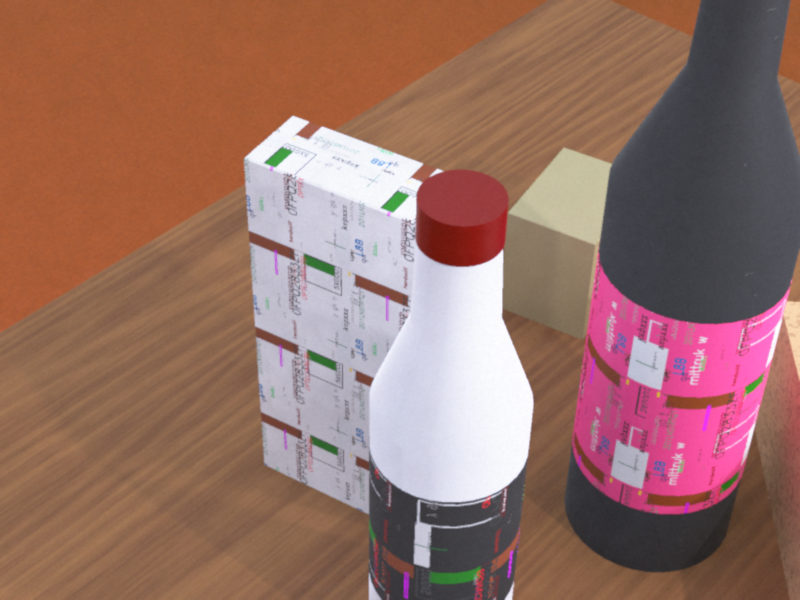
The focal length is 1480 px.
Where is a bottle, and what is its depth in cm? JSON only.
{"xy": [450, 411], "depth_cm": 51.1}
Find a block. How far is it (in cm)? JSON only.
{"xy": [556, 243], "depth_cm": 73.6}
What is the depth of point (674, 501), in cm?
62.3
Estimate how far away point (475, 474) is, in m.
0.53
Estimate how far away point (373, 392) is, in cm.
53.7
